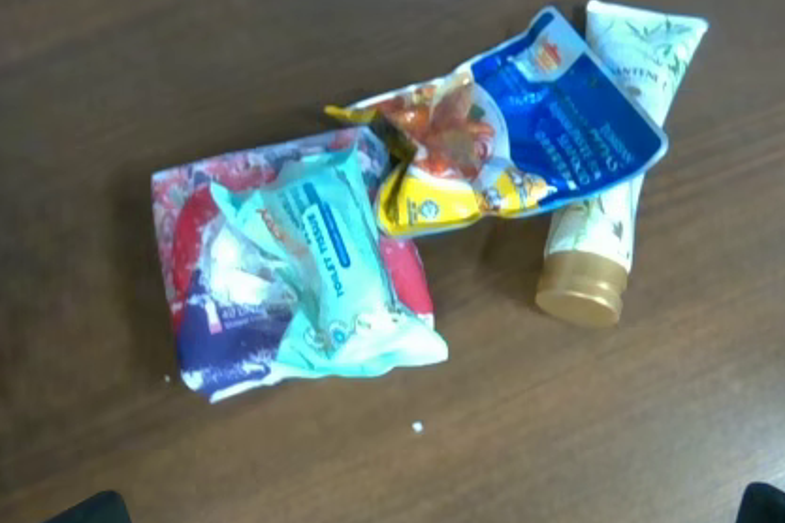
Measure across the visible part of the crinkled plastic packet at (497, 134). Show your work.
Actual size ≈ 14.6 cm
Edges: (382, 187), (613, 81)
Size in pixels = √((613 − 382)² + (187 − 81)²) = 254 px
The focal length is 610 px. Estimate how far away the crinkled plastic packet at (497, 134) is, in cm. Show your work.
Depth = focal length × actual size / size in pixels = 610 × 14.6 / 254 = 35.1 cm
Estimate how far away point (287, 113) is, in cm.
39.5
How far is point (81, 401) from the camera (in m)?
0.36
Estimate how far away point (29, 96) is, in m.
0.40
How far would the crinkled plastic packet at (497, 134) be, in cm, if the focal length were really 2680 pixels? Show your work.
Depth = focal length × actual size / size in pixels = 2680 × 14.6 / 254 = 154.0 cm
